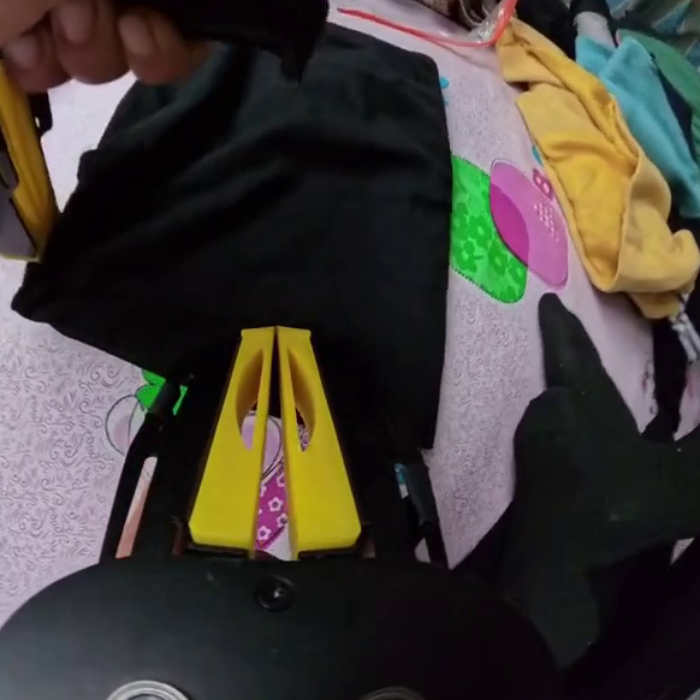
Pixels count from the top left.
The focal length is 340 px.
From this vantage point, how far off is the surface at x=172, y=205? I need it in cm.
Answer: 19.3 centimetres.
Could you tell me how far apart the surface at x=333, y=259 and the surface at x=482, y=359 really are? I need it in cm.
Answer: 16.2 centimetres.
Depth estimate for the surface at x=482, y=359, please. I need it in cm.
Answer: 30.0 centimetres.
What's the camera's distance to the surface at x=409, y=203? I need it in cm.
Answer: 27.4 centimetres.
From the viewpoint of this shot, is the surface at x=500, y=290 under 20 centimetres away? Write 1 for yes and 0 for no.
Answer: 0
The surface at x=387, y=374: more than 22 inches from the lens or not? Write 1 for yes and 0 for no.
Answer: 0
